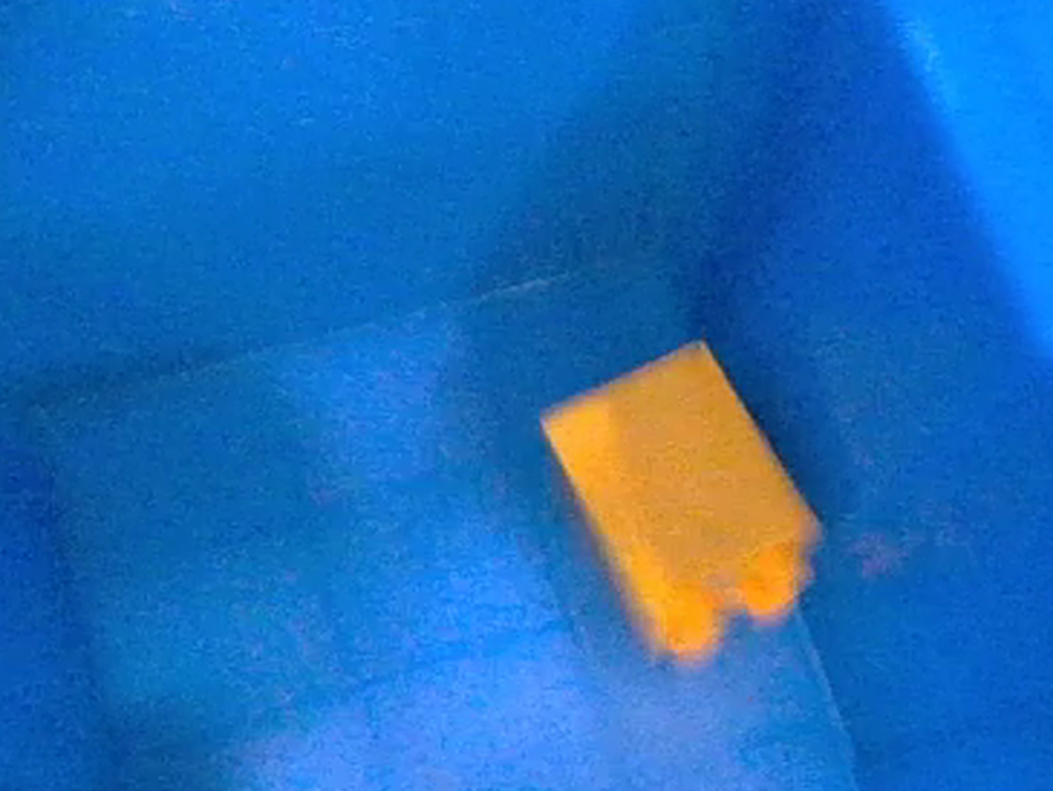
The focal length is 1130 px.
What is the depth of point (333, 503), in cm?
21.2
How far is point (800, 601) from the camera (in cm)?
21.6
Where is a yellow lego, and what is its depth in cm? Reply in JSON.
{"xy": [702, 526], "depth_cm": 18.6}
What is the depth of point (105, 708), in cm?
19.4
